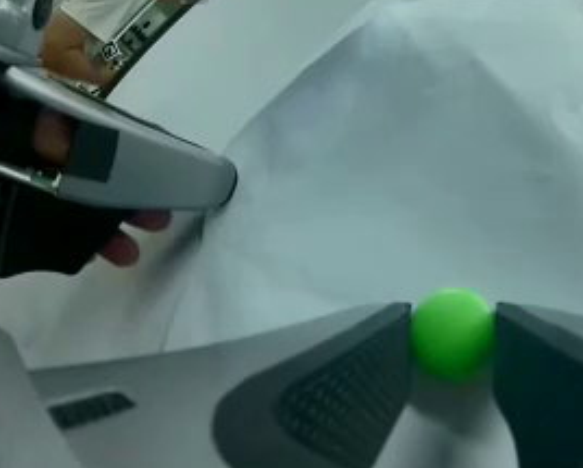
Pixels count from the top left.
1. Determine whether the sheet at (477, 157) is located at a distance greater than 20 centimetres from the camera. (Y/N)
N
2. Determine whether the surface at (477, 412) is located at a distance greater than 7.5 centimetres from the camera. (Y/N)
Y
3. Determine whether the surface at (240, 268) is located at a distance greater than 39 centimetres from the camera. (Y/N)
N
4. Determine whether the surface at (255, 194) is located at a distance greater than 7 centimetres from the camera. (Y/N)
Y
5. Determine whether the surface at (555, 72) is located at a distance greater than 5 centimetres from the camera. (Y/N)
Y
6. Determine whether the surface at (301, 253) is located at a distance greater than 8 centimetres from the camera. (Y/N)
Y
